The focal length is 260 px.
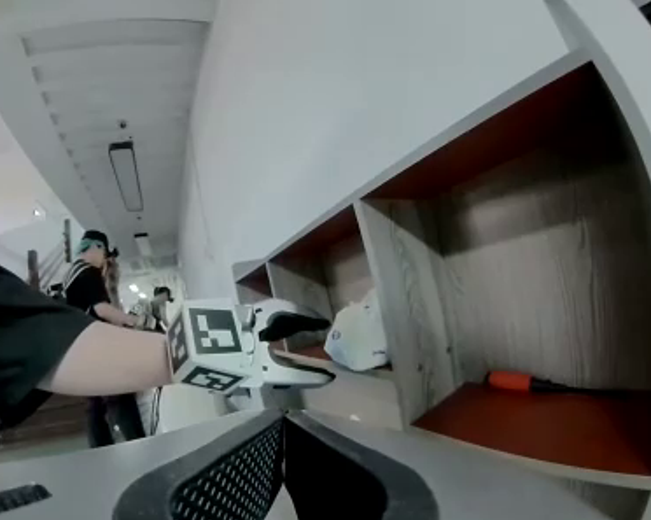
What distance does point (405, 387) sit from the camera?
27.9 cm

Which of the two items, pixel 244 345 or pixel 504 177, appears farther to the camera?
pixel 504 177

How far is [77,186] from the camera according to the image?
194.4cm

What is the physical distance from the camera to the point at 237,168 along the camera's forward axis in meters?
1.080

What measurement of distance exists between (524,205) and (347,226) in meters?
0.255

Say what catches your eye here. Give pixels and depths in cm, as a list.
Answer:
- pack (356, 335): 34.5 cm

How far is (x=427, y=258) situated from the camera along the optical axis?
0.341 meters

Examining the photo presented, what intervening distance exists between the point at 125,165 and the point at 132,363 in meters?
2.161

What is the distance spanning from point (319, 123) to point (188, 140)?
2053 millimetres

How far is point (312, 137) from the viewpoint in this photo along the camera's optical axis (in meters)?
0.609

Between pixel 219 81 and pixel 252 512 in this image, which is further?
pixel 219 81

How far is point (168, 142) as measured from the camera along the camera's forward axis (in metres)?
2.081

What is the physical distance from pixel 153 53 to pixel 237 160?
116.7 cm

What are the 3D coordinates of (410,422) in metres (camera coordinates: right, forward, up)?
(0.103, 0.274, -0.186)

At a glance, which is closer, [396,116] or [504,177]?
[504,177]

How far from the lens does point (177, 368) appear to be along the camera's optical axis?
22.0 centimetres

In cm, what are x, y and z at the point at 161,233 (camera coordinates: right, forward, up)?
(-260.7, 374.5, 45.4)

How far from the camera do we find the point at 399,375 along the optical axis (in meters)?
0.280
